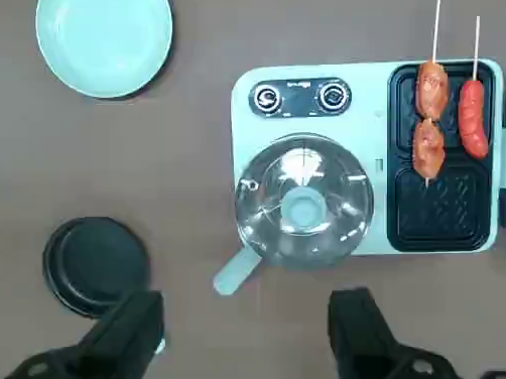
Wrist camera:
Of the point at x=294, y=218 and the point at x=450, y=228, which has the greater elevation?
the point at x=294, y=218
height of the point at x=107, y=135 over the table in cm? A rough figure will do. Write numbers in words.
zero centimetres
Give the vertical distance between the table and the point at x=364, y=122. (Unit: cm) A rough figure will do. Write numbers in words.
five centimetres
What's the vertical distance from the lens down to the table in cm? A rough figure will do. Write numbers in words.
fifty-eight centimetres
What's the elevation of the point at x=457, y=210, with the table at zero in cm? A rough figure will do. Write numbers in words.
five centimetres
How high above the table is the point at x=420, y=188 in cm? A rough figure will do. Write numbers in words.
five centimetres
